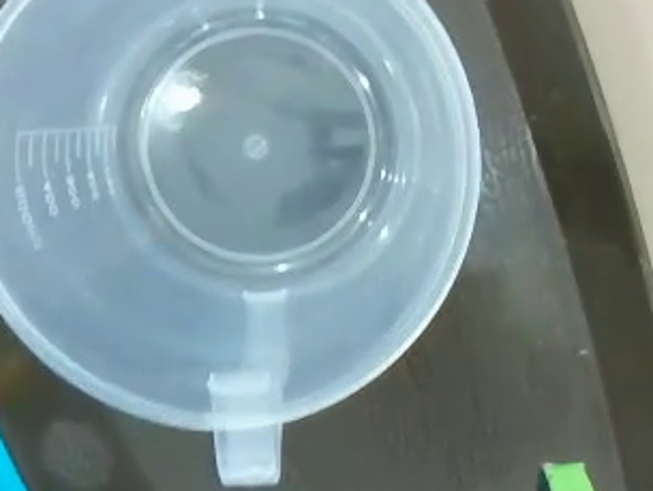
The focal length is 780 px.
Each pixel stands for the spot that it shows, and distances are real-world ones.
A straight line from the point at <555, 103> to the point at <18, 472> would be 22.5 centimetres long.
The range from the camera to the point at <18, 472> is 26.1 centimetres.
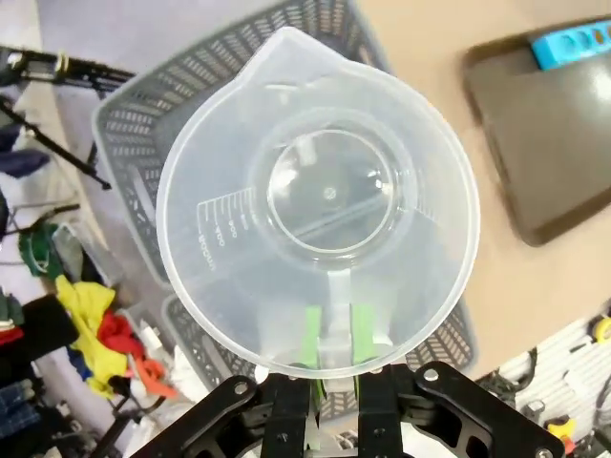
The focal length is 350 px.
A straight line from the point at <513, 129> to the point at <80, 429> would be 262.0 centimetres long.
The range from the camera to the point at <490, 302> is 46.0 centimetres.
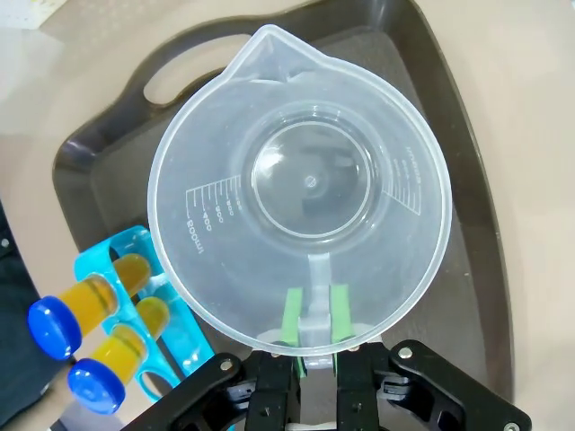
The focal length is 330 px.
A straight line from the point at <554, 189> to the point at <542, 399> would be 23.5 centimetres long.
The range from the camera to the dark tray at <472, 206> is 19.0 centimetres.
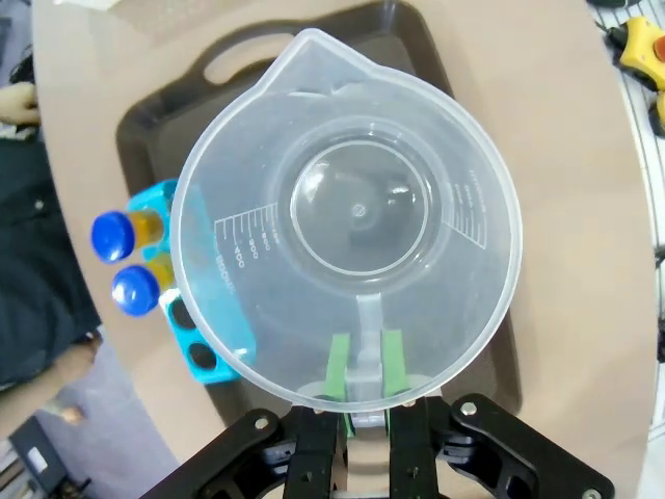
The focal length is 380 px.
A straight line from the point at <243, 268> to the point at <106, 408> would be 208.1 centimetres long.
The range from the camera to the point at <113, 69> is 31.4 centimetres.
